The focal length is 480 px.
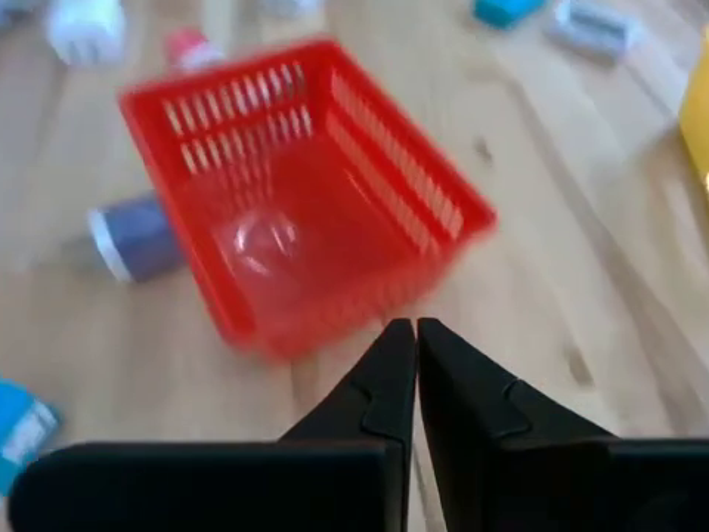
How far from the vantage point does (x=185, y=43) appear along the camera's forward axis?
306 millimetres

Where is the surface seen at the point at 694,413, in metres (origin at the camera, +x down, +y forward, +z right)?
(0.066, 0.206, 0.152)

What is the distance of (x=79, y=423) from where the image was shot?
0.20m

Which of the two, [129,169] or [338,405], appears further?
[129,169]

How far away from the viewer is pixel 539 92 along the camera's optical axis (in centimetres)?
32.9

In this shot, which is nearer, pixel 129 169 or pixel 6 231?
pixel 6 231

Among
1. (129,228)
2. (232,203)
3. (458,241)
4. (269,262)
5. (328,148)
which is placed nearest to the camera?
(458,241)

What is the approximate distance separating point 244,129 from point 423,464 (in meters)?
0.19

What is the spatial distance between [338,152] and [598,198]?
15.4 centimetres

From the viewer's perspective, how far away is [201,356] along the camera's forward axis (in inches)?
8.52

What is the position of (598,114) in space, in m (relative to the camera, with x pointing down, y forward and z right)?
(-0.103, 0.316, 0.166)

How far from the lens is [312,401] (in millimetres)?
205

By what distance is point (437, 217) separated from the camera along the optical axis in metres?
0.22

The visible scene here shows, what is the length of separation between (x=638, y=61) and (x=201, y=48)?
1.038 ft

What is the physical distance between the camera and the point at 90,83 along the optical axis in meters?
0.33

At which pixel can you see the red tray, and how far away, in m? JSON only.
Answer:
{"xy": [296, 192], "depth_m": 0.269}

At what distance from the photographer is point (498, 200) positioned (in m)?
0.27

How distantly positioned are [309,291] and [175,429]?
8.2 centimetres
